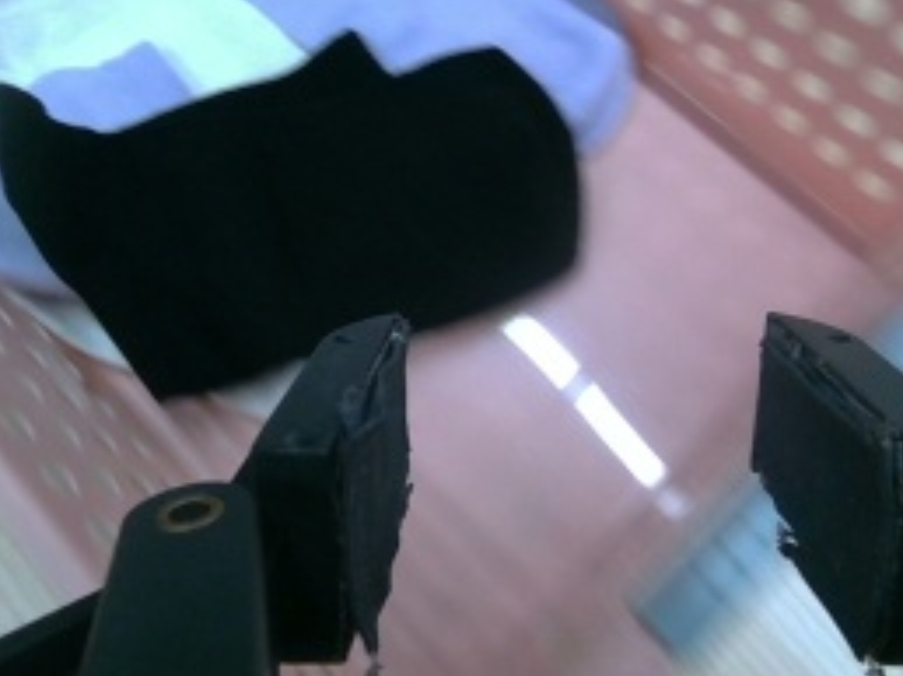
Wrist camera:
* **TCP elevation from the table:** 0.108 m
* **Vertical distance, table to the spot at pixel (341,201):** 0.020 m
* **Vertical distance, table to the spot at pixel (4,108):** 0.050 m
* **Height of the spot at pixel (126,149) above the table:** 0.031 m
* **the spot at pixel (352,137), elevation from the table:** 0.019 m
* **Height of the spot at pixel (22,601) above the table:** 0.000 m
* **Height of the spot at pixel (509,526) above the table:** 0.000 m
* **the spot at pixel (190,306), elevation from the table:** 0.027 m
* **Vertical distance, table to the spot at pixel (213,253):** 0.027 m
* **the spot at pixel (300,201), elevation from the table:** 0.022 m
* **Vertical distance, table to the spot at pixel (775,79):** 0.033 m
